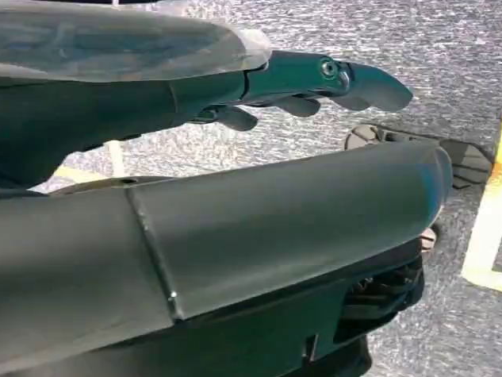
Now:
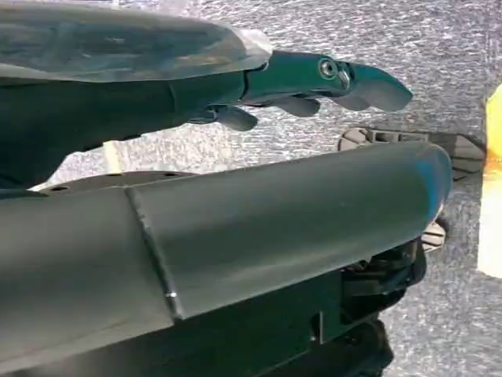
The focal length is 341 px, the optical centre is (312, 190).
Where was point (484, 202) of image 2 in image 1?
[480, 212]
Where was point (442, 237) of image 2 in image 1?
[432, 241]
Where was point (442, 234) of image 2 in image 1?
[433, 238]
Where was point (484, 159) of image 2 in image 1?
[490, 170]
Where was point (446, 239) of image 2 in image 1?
[436, 243]
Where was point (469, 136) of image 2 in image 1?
[480, 146]
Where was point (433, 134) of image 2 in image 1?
[444, 140]
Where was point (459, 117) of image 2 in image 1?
[474, 126]
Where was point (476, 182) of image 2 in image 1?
[476, 192]
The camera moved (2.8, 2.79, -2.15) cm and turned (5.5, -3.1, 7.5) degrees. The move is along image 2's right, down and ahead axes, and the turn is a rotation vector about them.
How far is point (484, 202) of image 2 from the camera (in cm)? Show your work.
Same point in image 1: (480, 212)
Lens distortion: small
Without the rotation = (480, 212) rotated by (-5.5, 3.1, -7.5) degrees = (509, 222)
Disparity in x = 509 - 484 = 25 px
Pixels from centre = 509 - 312 = 197 px
Depth = (focal length · move right - pixels from centre · move ahead) / disparity = (341 · 2.8 - 197 · (-2.15)) / 25 = (954.8 - (-423.55)) / 25 = 1378.35 / 25 = 55.1 cm
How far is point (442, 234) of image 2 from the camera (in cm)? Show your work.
Same point in image 1: (433, 238)
Lens distortion: small
Without the rotation = (433, 238) rotated by (-5.5, 3.1, -7.5) degrees = (464, 255)
Disparity in x = 464 - 442 = 22 px
Pixels from centre = 464 - 312 = 152 px
Depth = (focal length · move right - pixels from centre · move ahead) / disparity = (341 · 2.8 - 152 · (-2.15)) / 22 = (954.8 - (-326.8)) / 22 = 1281.6 / 22 = 58.3 cm
